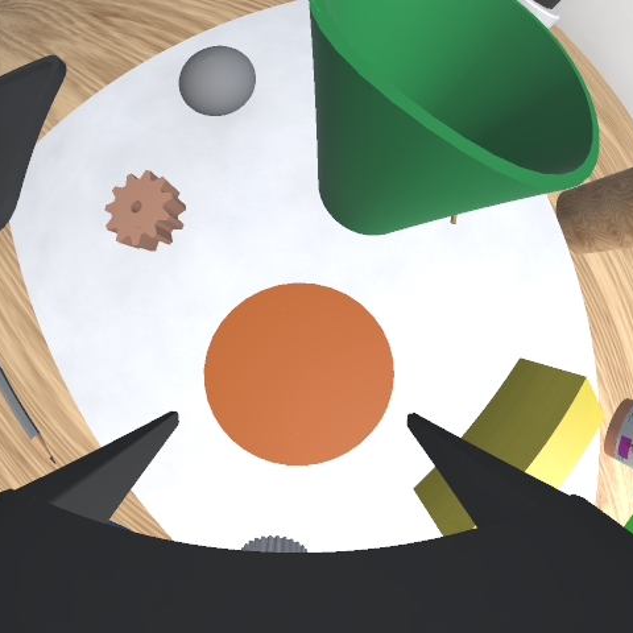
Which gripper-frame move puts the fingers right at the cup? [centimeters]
6.2 cm right, 13.1 cm up, 3.8 cm back
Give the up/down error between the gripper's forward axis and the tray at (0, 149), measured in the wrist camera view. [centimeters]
17.7 cm up
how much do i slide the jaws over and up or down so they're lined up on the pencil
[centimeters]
19.4 cm left, 2.0 cm down
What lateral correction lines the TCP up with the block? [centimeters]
11.6 cm right
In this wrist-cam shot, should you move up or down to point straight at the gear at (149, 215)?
up
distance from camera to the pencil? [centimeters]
about 14.8 cm
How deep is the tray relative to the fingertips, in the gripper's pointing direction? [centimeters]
about 1.8 cm
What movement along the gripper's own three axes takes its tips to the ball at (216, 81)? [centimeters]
3.4 cm left, 15.3 cm up, 1.0 cm back
